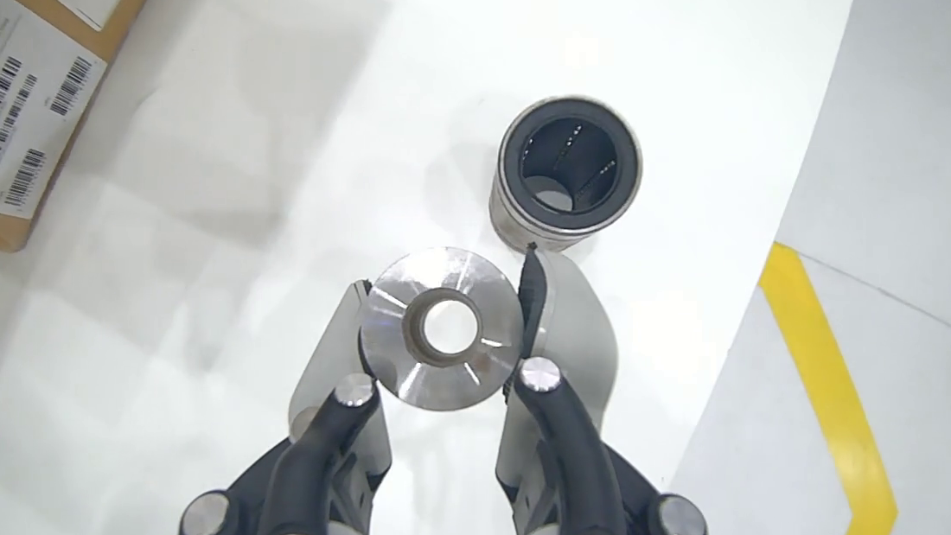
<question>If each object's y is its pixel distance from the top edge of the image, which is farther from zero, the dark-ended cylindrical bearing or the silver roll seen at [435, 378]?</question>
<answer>The silver roll.</answer>
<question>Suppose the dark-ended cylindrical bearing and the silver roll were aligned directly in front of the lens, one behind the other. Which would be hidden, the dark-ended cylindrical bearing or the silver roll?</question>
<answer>The dark-ended cylindrical bearing.</answer>
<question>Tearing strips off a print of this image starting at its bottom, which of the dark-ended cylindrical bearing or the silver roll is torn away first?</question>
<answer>The silver roll.</answer>
